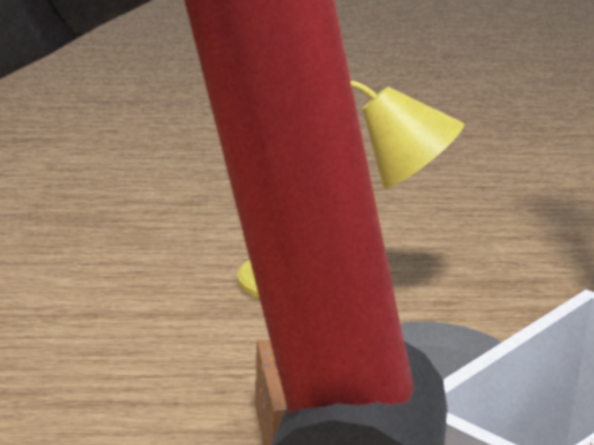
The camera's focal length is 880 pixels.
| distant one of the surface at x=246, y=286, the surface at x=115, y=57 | the surface at x=115, y=57 |
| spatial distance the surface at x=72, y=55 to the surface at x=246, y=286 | 1.79 m |
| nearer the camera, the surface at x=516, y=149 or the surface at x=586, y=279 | the surface at x=586, y=279 |
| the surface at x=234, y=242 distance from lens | 1.29 m |
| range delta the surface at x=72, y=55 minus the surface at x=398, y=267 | 1.45 m |
